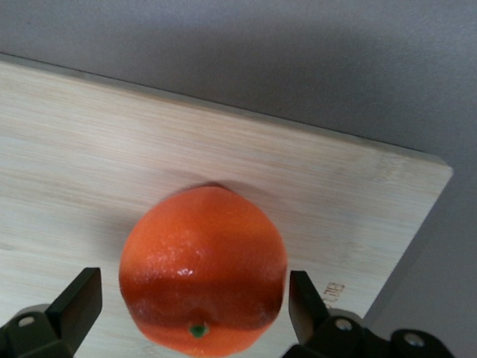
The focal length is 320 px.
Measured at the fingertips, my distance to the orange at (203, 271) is 4.9 centimeters.
